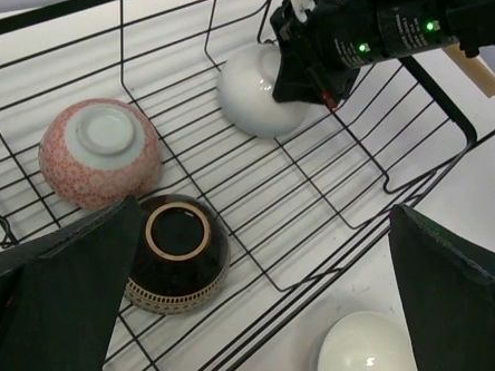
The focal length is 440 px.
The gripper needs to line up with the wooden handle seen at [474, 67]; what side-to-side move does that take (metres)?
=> right by 0.199 metres
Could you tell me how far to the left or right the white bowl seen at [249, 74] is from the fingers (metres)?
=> left by 0.034 metres
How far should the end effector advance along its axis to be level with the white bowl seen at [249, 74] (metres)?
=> 0.307 metres
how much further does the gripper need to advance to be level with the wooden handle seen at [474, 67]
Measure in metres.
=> 0.273 metres
